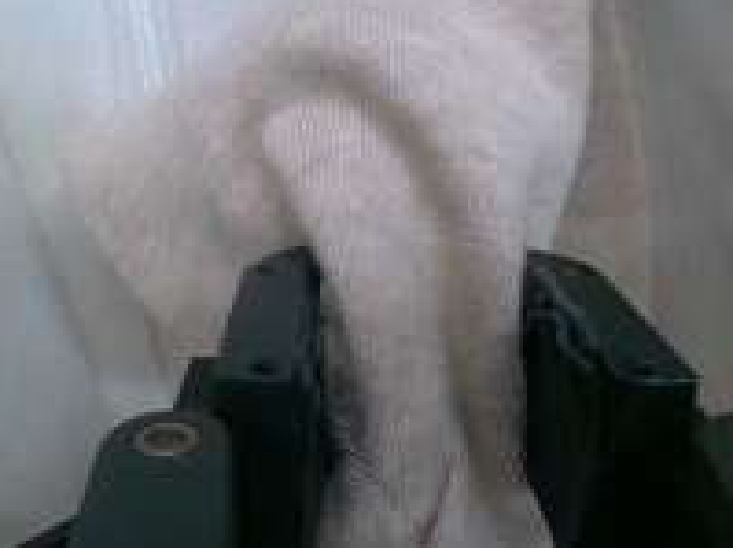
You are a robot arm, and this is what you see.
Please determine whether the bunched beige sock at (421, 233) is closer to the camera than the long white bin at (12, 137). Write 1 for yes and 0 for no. 1
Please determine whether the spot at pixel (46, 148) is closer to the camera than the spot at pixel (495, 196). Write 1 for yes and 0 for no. 0
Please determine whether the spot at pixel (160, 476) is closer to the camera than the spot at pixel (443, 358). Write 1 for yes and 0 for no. 1
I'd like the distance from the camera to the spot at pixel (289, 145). It's 0.113 metres away.
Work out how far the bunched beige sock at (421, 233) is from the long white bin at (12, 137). My estimate is 0.096 metres.
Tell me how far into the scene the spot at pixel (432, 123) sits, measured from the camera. I'd estimate 0.107 metres.
